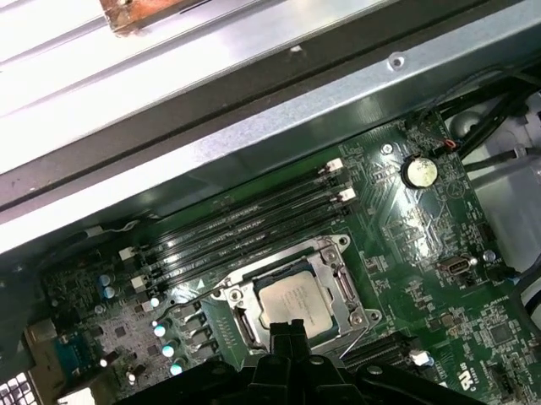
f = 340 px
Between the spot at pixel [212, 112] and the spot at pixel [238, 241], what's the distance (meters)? 0.156 m
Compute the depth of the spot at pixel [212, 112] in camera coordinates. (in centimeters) 8.2 cm
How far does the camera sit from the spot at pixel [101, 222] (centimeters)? 18.5 cm
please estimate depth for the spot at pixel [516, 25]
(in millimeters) 81 mm
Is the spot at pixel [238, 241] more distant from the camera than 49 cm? nope
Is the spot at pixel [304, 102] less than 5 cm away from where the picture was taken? nope
